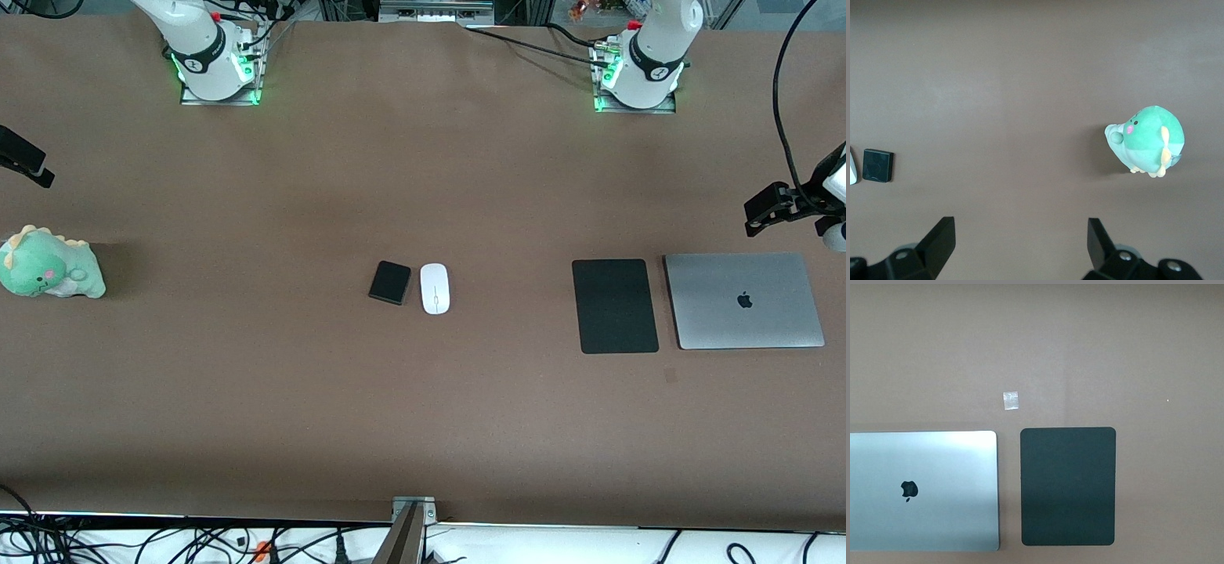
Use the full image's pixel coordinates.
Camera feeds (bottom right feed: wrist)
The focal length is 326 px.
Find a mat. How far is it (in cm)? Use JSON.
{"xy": [1068, 486], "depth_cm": 56.6}
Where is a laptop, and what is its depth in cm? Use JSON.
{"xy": [911, 491], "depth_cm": 56.7}
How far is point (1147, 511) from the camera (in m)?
0.566
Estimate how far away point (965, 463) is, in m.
0.559
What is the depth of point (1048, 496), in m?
0.569
